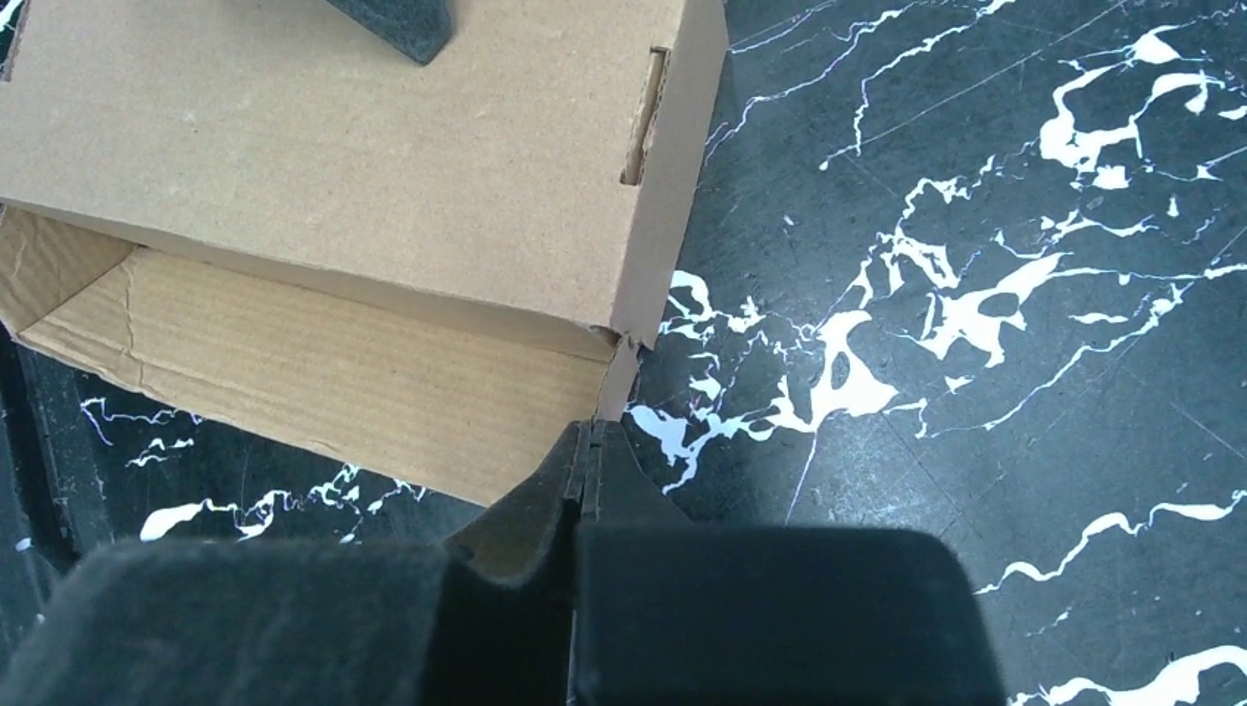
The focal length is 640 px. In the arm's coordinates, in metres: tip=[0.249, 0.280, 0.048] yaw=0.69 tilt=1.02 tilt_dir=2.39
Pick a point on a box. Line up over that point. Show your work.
Box: pixel (340, 241)
Where the gripper would land: (619, 436)
Offset right in the image ≈ -0.053 m
Offset up in the image ≈ 0.044 m
Image right, in the arm's axes = (cos(yaw), sin(yaw)) = (cos(0.69), sin(0.69)) = (0.771, 0.637)
Image up, in the arm's axes = (-sin(yaw), cos(yaw)) = (-0.637, 0.771)
Move = offset right * image right + offset up * image up = -0.053 * (0.771, 0.637) + 0.044 * (-0.637, 0.771) = (-0.069, 0.000) m
Target = tip + move = (0.249, 0.280) + (-0.069, 0.000) = (0.180, 0.280) m
Distance to move = sqrt((-0.069)^2 + 0.000^2) = 0.069 m
Lined up before the move (within 0.02 m)? 0.069 >= 0.02, so no
